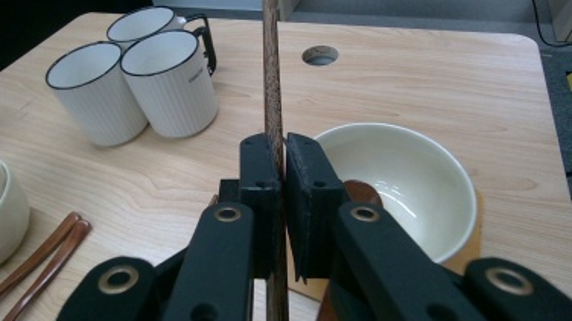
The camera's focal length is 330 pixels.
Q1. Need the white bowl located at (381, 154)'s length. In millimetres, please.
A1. 110 millimetres.

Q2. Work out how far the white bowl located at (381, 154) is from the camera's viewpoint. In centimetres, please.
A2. 27.1 centimetres.

